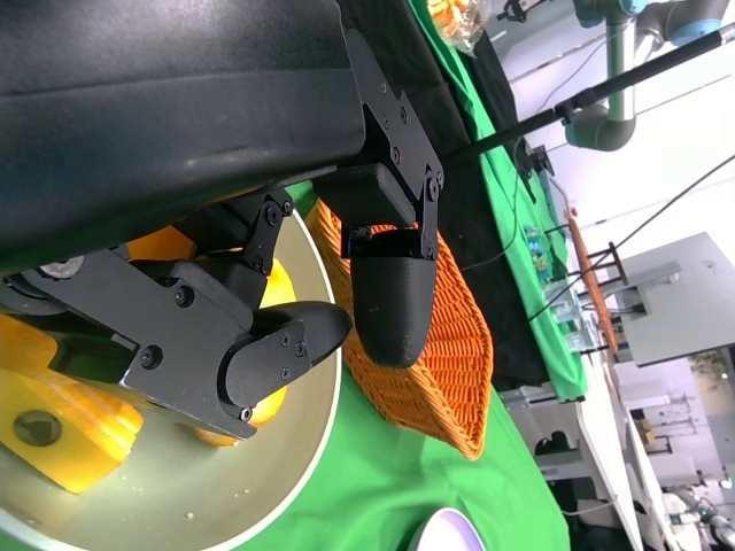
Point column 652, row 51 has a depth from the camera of 137.3 cm.
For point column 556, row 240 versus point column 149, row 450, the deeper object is point column 556, row 240.
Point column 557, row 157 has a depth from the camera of 187.1 cm.
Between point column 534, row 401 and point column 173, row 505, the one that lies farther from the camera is point column 534, row 401.
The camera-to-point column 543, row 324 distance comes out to 99.1 cm.
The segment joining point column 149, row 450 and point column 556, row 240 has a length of 129.0 cm.
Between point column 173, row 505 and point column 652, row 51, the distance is 170.5 cm.
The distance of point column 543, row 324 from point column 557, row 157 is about 113.3 cm.
